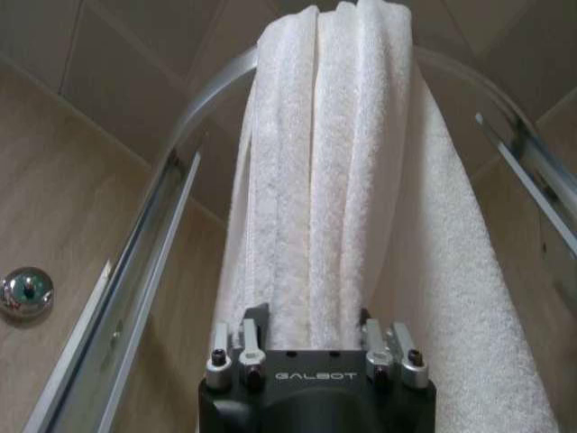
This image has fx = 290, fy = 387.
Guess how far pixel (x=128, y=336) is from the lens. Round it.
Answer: 0.32m from the camera.
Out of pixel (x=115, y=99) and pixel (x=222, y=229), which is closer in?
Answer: Pixel (x=115, y=99), it seems.
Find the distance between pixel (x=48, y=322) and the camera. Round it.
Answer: I'd say 0.65m.
